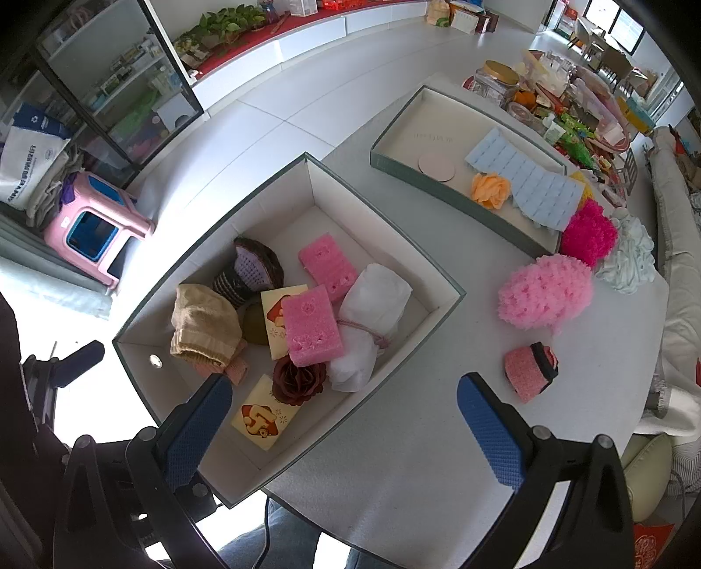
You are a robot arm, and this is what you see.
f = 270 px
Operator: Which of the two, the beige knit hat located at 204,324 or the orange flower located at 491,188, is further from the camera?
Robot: orange flower
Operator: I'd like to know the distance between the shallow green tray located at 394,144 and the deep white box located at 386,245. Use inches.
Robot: 7.8
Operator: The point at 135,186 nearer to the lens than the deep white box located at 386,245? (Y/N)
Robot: N
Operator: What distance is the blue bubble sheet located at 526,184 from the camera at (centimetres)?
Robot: 31.6
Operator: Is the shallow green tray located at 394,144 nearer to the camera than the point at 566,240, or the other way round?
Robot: point at 566,240
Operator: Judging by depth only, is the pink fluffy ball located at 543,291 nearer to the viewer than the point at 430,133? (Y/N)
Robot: Y
